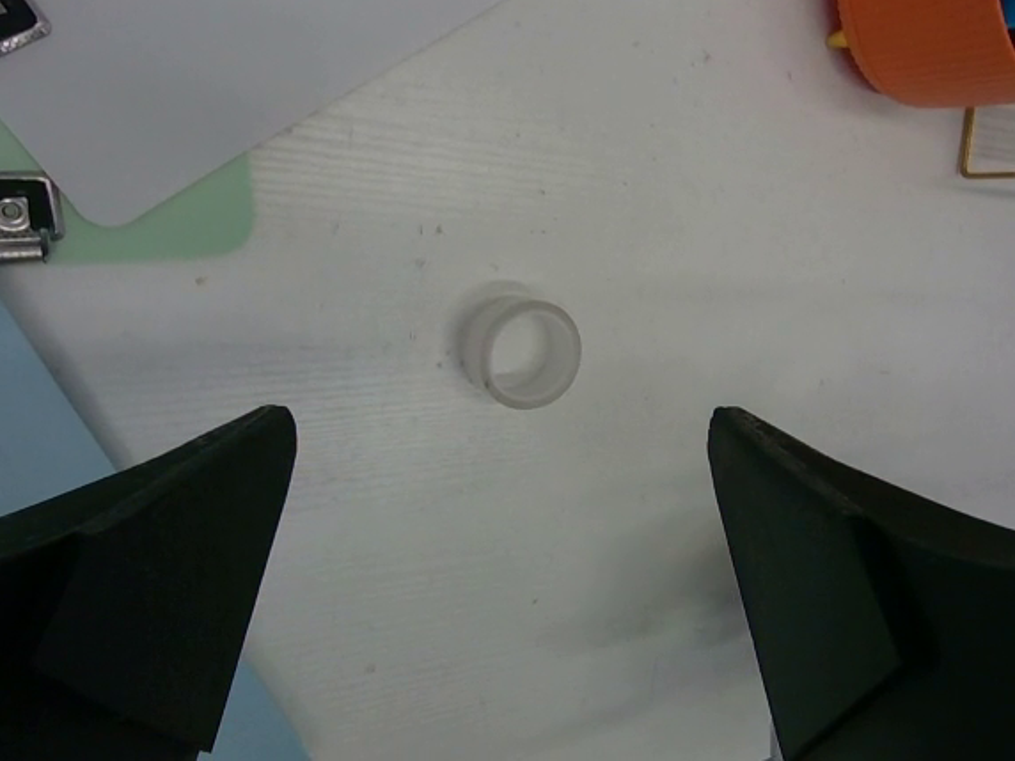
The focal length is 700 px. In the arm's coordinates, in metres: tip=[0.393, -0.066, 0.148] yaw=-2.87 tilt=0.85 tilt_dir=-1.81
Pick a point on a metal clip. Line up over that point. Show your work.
Metal clip: at (7, 211)
Where the gripper would land: (332, 330)
Gap right in the image ≈ -0.102 m
Gap up in the image ≈ 0.047 m
Image right, in the arm's axes = (cos(yaw), sin(yaw)) = (cos(-2.87), sin(-2.87)) = (-0.963, -0.268)
Image up, in the arm's axes = (-sin(yaw), cos(yaw)) = (0.268, -0.963)
Move = gap right × image right + gap up × image up = -0.102 × (-0.963, -0.268) + 0.047 × (0.268, -0.963) = (0.111, -0.018) m
Target = tip + move = (0.393, -0.066) + (0.111, -0.018) = (0.504, -0.084) m
Length of the move = √(0.111² + (-0.018)²) = 0.112 m
Already lined up (within 0.02 m)? 0.112 ≥ 0.02, so no
